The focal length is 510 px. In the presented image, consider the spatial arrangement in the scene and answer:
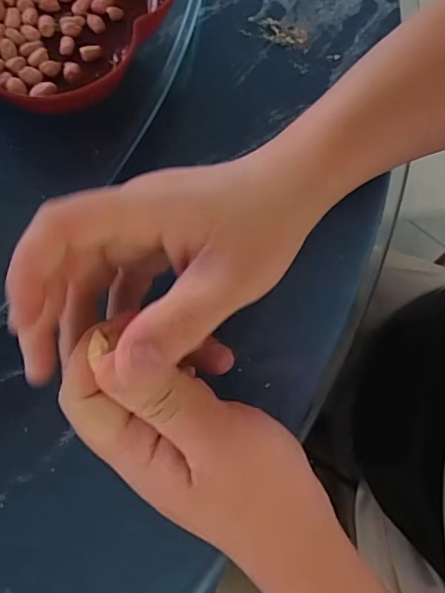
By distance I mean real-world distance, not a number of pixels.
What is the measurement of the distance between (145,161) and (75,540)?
8.73 inches

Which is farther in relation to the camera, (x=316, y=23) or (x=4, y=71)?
(x=316, y=23)

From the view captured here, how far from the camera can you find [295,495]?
0.221m

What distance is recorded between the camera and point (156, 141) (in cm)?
33.6

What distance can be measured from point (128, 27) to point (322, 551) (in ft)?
1.019

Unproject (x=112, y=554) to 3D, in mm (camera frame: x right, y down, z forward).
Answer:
(-56, 126, 276)

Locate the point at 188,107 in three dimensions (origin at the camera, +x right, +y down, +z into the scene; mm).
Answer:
(-24, -135, 343)

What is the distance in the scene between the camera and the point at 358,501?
43.8 cm

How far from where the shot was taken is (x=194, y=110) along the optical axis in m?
0.344

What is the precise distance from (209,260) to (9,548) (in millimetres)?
184

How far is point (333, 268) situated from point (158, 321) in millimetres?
165

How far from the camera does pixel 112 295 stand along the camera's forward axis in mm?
257

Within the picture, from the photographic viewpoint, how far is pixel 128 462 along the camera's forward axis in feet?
0.697

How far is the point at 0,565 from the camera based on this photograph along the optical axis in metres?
0.270

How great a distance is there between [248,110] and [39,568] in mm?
297

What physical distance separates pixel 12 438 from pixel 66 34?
0.240 m

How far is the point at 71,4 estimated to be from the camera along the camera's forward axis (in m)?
0.311

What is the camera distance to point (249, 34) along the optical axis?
1.203ft

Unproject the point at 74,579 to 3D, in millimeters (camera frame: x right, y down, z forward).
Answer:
(-74, 135, 272)
